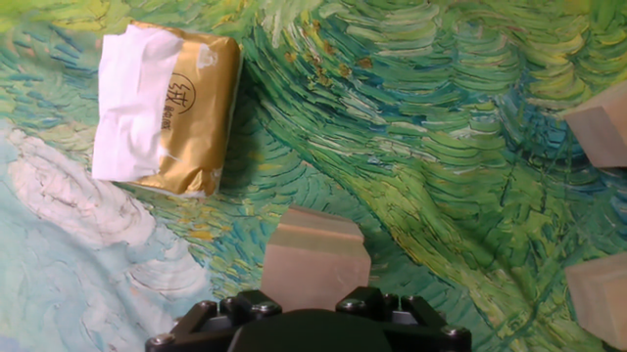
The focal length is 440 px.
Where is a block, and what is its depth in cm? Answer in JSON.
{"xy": [316, 260], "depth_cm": 23.8}
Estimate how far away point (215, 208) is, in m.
0.41
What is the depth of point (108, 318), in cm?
41.4
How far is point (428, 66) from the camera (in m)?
0.42
